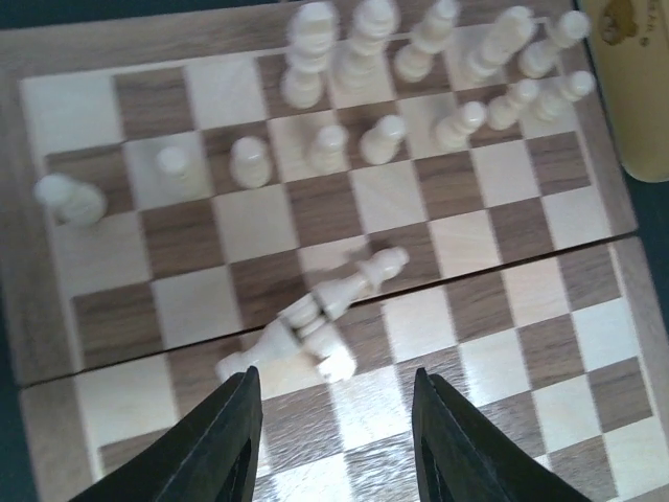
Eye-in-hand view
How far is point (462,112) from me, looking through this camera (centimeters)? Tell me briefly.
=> Around 17.2 cm.
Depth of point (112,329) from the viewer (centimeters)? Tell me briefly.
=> The camera is 16.1 cm from point (112,329).
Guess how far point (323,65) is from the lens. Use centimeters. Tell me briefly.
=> 15.6 cm, roughly.
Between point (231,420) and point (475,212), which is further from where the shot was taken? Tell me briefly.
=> My answer is point (475,212).
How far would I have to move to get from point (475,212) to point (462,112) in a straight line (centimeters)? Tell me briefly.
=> About 4.7 cm apart.
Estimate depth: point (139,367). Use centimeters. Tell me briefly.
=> Depth: 16.2 cm.
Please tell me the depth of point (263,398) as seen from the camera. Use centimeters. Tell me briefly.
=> I'd say 16.9 cm.
